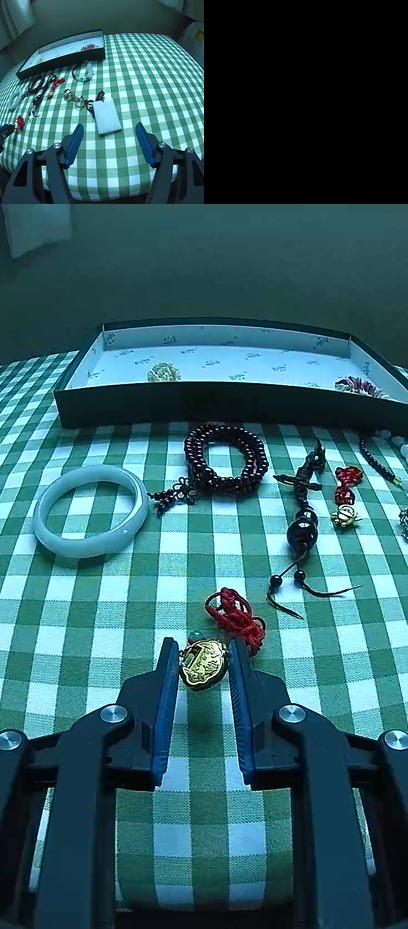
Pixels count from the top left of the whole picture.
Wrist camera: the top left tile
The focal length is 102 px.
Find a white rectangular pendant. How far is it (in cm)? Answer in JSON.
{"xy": [107, 115], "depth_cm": 15.3}
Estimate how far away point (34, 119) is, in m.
0.168
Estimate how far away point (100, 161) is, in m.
0.121
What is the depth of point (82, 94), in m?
0.195
